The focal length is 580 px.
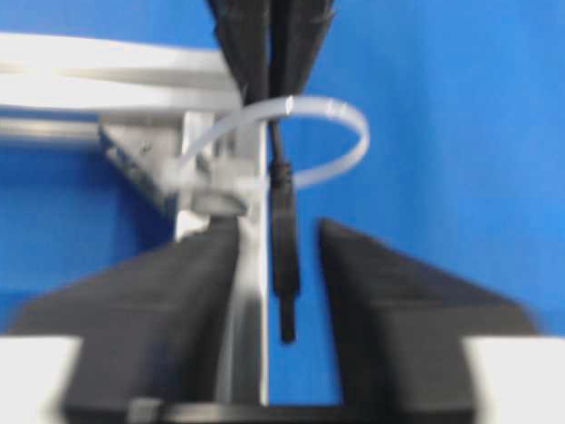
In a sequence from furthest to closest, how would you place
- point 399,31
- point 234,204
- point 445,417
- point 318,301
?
1. point 399,31
2. point 318,301
3. point 234,204
4. point 445,417

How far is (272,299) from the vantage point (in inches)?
8.06

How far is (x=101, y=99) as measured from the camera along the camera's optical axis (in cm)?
19.9

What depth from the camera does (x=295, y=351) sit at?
0.198 m

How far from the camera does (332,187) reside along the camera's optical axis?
232 mm

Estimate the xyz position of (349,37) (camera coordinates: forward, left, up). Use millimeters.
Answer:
(274, -32, 83)

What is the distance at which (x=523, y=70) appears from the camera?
28.2 cm

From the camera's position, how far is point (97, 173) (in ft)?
0.717

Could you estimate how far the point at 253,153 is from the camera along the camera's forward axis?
19.8 cm

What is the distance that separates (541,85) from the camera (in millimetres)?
279

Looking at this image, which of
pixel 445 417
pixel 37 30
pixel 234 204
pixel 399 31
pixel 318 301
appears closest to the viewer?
pixel 445 417

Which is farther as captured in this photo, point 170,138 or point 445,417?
point 170,138

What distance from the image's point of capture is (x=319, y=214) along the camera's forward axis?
0.225 m

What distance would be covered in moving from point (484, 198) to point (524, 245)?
24 mm

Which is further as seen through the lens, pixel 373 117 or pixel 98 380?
pixel 373 117

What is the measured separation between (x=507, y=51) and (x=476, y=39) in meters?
0.016

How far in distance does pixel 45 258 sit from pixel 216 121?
0.077 metres

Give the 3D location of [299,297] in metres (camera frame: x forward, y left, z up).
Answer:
(0.208, -0.006, -0.031)

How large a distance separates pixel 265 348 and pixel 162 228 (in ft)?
0.213

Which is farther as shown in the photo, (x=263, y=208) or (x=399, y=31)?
(x=399, y=31)

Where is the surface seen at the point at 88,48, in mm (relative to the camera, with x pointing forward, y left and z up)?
(208, 71, 60)

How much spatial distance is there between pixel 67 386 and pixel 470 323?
0.048 metres

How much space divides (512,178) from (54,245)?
188 mm
